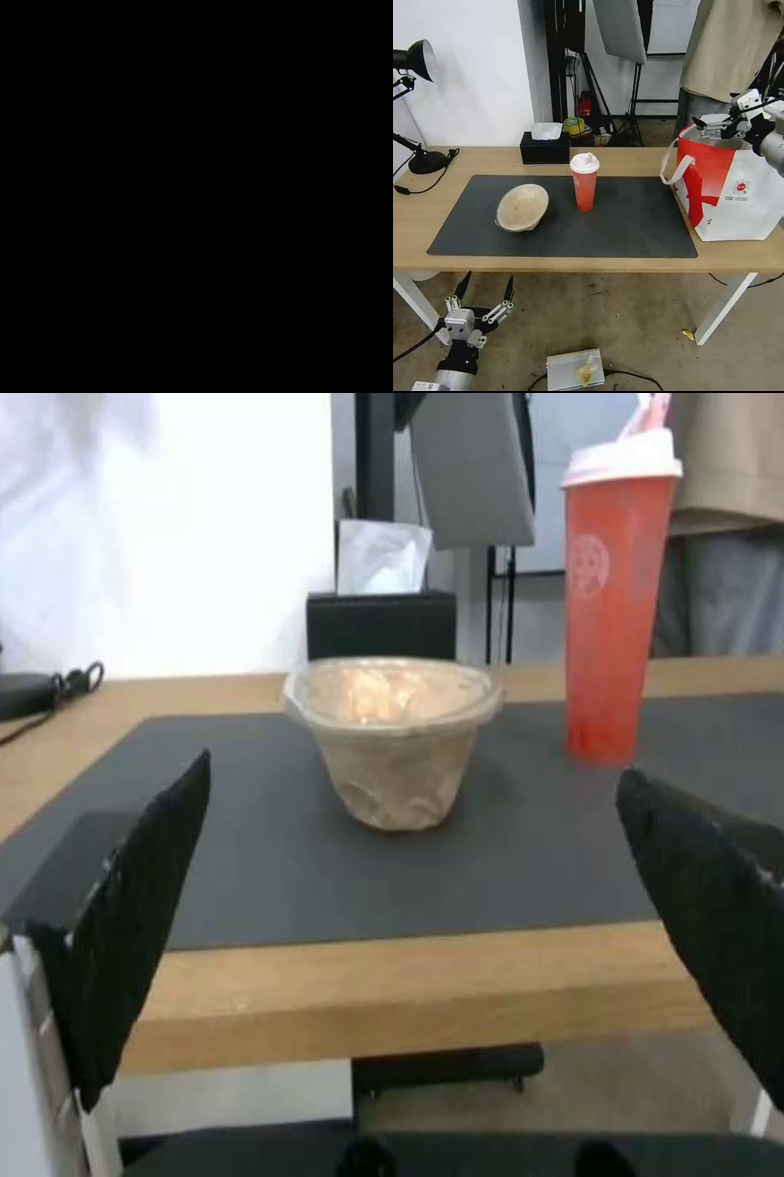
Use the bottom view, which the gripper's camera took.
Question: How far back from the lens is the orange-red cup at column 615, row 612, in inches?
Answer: About 16.3 inches.

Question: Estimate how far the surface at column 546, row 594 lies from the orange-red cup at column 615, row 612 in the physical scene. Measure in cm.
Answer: 263.3 centimetres or so.

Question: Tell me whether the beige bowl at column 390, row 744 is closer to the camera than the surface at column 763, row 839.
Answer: No.

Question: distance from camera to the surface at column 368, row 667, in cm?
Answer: Roughly 45.9 centimetres.

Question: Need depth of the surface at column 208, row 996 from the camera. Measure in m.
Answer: Roughly 0.235 metres from the viewpoint.

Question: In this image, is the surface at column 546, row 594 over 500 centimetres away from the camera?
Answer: No.

